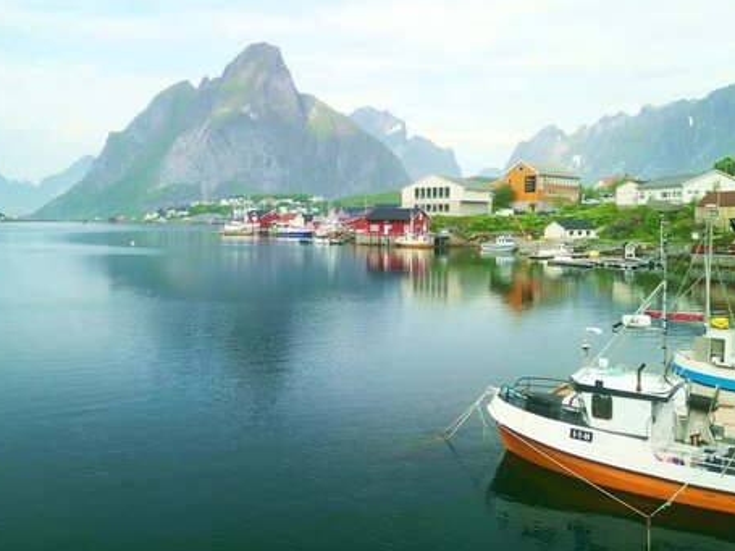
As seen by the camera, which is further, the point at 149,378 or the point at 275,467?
the point at 149,378

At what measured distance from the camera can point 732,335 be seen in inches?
1566

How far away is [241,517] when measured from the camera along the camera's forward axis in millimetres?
24752

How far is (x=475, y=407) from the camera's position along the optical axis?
37.4 metres

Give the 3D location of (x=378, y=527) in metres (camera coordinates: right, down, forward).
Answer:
(0.36, 8.47, 24.64)

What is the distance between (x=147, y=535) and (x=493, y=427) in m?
17.7

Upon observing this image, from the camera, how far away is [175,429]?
1326 inches

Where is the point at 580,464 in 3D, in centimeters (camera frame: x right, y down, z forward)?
(806, 719, 2842)

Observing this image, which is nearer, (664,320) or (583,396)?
(583,396)

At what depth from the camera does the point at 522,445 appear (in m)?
30.2

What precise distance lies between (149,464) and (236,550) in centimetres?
821

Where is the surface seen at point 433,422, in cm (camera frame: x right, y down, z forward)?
(315, 707, 3543)

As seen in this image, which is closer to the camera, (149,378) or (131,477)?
(131,477)

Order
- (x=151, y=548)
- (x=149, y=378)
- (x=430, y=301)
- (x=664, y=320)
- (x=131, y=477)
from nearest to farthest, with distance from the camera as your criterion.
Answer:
(x=151, y=548)
(x=131, y=477)
(x=664, y=320)
(x=149, y=378)
(x=430, y=301)

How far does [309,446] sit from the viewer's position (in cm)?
3178

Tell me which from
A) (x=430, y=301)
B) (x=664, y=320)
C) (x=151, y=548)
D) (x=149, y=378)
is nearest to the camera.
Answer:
(x=151, y=548)

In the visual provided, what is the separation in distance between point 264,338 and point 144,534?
33.2 meters

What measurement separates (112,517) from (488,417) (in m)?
19.1

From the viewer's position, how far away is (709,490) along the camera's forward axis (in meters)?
26.1

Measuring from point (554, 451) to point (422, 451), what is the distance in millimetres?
5529

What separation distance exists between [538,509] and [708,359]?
1760 centimetres

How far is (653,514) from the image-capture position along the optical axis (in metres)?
26.3

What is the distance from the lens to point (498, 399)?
31360 mm
